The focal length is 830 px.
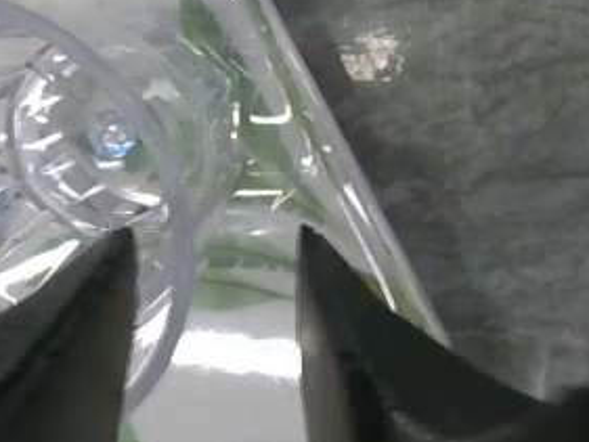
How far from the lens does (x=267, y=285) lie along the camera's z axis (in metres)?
0.22

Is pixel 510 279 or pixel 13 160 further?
pixel 13 160

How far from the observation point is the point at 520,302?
21.1 cm

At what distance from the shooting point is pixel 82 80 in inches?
8.64

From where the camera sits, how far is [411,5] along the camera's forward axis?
201mm

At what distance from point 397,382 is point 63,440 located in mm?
40

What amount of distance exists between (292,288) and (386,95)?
5.6 cm

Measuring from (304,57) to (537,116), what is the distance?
0.06m

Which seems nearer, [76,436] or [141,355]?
[76,436]

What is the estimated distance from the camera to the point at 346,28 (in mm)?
207

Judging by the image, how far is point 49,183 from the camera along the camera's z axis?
0.756 feet

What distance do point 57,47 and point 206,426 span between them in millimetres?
114

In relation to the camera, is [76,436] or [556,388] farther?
[556,388]

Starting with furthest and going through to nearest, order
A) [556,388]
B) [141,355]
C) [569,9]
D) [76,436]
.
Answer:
[141,355], [556,388], [569,9], [76,436]

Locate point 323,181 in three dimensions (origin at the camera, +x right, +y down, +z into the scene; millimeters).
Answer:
(7, -10, 212)

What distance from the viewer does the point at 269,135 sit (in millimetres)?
212

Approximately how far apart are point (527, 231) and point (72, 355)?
137mm

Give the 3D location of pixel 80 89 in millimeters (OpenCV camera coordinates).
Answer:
(-59, -36, 220)

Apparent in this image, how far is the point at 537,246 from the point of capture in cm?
20.7

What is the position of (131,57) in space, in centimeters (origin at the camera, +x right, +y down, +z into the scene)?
(-4.4, -4.4, 21.7)

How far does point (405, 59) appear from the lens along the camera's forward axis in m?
0.20

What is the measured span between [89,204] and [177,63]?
4.8 centimetres

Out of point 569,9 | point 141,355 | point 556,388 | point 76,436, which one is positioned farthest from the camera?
point 141,355
